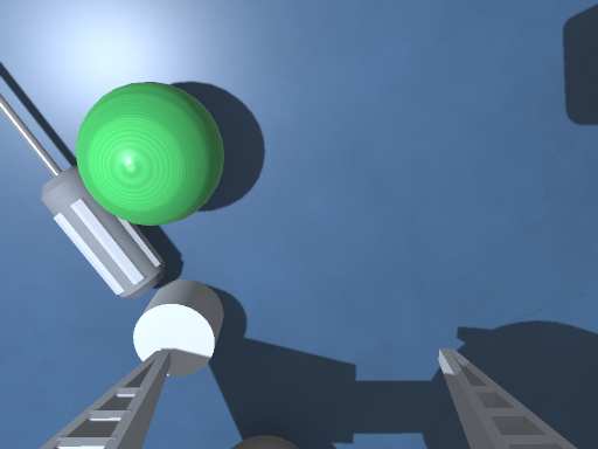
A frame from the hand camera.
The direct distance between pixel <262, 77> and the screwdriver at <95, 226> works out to 3 inches.
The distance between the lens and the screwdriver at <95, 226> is 7 inches.
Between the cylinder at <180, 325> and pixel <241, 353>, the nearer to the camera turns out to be the cylinder at <180, 325>.
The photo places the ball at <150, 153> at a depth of 6 inches.
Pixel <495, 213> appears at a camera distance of 7 inches.
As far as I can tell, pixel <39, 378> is 8 inches from the camera.
